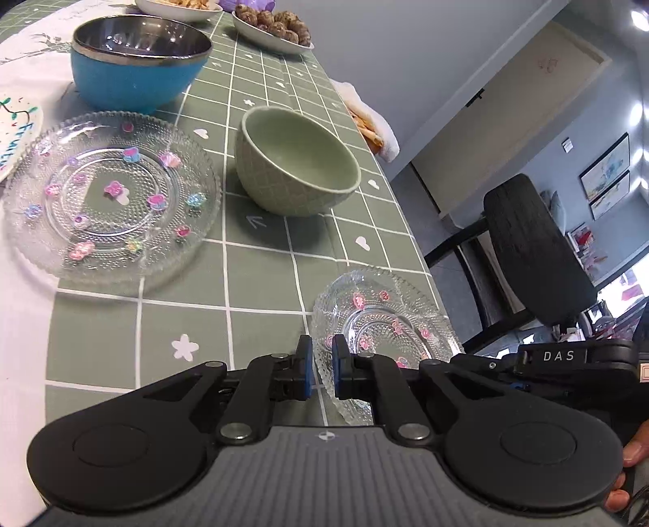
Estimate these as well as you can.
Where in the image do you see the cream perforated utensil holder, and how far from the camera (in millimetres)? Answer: no cream perforated utensil holder visible
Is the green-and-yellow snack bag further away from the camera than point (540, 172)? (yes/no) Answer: can't see any green-and-yellow snack bag
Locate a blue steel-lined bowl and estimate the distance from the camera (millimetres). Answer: (137, 61), 134 millimetres
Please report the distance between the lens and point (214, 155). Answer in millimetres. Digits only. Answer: 224
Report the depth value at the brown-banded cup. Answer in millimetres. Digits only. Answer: not in this picture
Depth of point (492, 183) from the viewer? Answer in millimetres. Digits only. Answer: 2042
